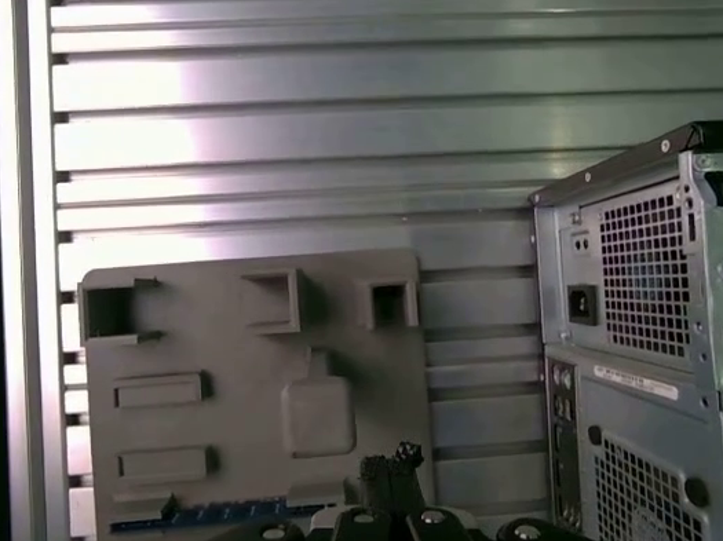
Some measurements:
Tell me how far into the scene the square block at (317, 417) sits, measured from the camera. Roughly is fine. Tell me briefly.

It's roughly 9 inches from the lens.

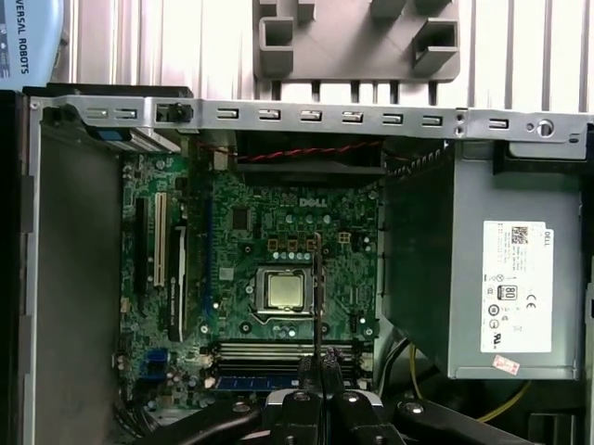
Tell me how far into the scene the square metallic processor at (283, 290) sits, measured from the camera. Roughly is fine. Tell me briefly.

It's roughly 14 inches from the lens.

